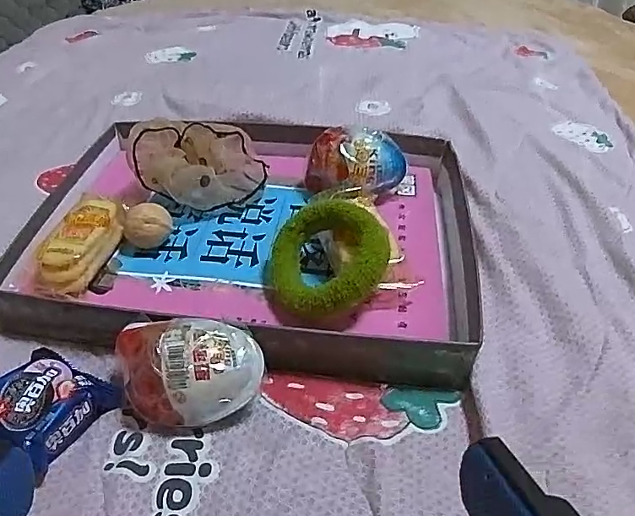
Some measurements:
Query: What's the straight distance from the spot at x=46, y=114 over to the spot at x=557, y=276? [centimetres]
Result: 55.1 centimetres
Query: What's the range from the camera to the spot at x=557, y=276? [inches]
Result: 13.6 inches
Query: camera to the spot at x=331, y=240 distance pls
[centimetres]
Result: 33.4 centimetres
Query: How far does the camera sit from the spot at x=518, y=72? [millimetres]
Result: 655 millimetres
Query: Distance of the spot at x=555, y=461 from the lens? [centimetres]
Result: 22.8 centimetres
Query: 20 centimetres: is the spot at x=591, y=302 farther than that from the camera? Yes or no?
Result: yes
